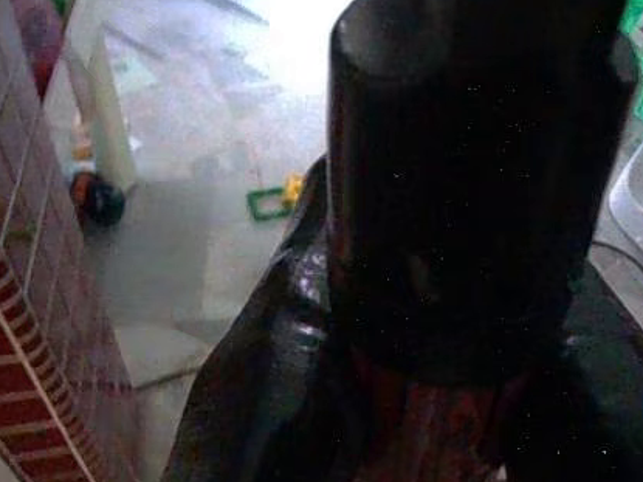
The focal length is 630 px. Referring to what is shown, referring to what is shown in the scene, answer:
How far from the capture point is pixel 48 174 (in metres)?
0.507

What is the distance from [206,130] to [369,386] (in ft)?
3.993

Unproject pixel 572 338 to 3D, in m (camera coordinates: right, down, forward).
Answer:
(0.026, 0.010, 0.063)

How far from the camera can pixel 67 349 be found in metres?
0.524

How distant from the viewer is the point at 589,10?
0.058m

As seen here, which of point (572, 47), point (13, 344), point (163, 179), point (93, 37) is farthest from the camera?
point (163, 179)

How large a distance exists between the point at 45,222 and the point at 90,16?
488 millimetres

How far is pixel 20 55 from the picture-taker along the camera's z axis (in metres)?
0.456

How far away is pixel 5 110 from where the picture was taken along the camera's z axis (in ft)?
1.368

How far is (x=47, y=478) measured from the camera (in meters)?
0.597

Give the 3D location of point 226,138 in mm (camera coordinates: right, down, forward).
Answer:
(-182, -200, 1232)

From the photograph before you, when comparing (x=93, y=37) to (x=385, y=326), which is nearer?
(x=385, y=326)

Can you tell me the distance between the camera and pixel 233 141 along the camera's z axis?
4.024ft

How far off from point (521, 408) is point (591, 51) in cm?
3.7

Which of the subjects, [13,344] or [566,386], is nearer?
[566,386]

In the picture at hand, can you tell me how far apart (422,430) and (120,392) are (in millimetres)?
725

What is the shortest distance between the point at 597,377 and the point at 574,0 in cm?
3.6

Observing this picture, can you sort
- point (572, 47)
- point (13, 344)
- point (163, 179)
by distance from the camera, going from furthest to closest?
point (163, 179) → point (13, 344) → point (572, 47)

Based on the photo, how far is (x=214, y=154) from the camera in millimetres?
1200

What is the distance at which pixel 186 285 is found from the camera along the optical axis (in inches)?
39.37

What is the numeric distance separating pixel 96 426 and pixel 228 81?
0.907 metres

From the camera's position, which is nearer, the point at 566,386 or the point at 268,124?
the point at 566,386

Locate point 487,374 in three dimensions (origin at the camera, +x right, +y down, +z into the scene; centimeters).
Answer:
(1.7, 1.3, 6.3)
